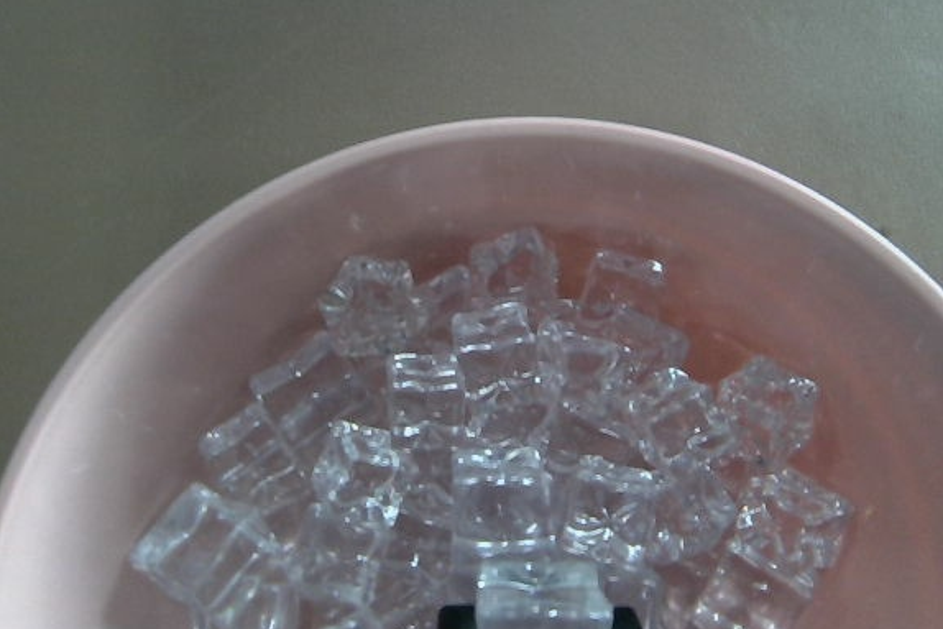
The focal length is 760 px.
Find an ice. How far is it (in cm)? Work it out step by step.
Pixel: (528, 596)
Edge pixels: (477, 598), (605, 598)
Size in pixels = 605 - 477 = 128 px
Real size ≈ 2.5 cm
Depth = focal length · real size / size in pixels = 760 · 2.5 / 128 = 14.8 cm
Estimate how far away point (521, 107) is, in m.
0.241
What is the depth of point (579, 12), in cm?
24.3
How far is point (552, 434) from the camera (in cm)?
18.8
